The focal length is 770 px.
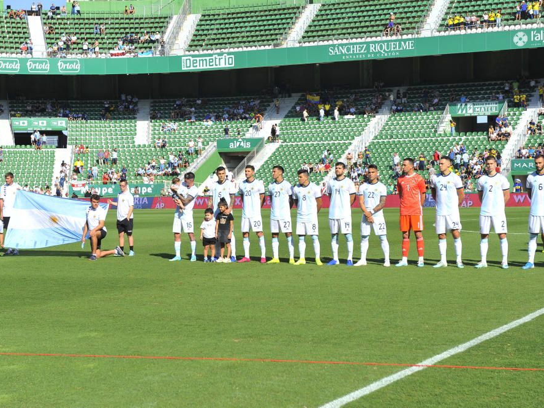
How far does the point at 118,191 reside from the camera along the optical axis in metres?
46.9

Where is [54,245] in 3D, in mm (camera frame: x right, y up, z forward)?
(-5122, -973, 18053)

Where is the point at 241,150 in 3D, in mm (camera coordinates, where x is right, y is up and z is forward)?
(-2060, 3568, 51230)

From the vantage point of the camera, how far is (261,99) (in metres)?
56.7

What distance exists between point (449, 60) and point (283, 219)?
40.5 m

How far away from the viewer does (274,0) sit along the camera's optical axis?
59724 mm

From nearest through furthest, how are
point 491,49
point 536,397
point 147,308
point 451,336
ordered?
1. point 536,397
2. point 451,336
3. point 147,308
4. point 491,49

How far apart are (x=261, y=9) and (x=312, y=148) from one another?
14.9 meters

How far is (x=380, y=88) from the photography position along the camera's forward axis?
54.4m

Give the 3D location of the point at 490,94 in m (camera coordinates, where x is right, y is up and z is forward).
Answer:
(14.21, 7.15, 50.26)

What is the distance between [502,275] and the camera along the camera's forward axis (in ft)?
44.4

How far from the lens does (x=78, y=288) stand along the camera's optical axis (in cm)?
1274

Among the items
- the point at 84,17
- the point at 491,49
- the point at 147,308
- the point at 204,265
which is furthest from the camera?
the point at 84,17

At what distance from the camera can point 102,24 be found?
6001cm

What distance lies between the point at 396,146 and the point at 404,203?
32.6m

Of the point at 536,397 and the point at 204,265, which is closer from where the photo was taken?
the point at 536,397

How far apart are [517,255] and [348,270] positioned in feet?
15.1

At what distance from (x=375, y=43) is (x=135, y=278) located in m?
39.3

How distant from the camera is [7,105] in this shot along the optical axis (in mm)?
57190

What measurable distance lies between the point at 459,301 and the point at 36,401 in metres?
6.43

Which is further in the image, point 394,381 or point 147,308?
point 147,308

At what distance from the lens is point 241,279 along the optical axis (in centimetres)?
1354

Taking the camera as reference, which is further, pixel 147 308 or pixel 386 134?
pixel 386 134
